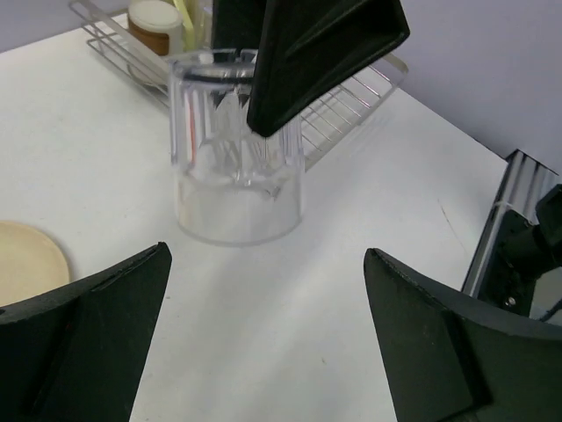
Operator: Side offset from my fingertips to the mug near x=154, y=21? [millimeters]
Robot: 154 millimeters to the left
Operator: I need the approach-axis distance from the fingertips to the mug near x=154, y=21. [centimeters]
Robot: 36.7 centimeters
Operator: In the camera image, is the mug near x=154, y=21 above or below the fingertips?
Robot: Above
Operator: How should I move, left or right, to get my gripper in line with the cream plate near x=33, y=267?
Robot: Left
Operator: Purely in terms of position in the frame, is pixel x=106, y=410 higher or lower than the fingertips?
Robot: Lower
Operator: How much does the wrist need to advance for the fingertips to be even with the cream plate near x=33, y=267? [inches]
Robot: 3.5 inches
